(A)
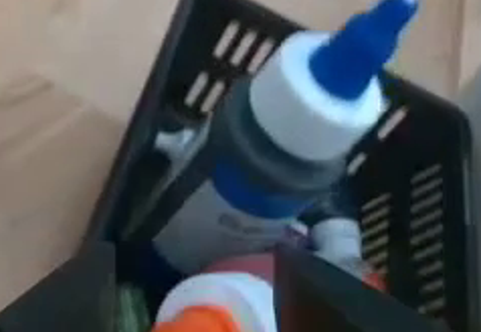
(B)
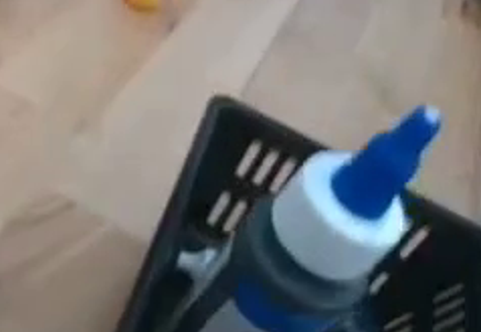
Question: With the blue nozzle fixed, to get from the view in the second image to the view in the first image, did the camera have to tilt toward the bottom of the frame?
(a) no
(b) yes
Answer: b

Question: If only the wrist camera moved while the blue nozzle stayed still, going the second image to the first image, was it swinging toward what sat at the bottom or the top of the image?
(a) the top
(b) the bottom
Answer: b

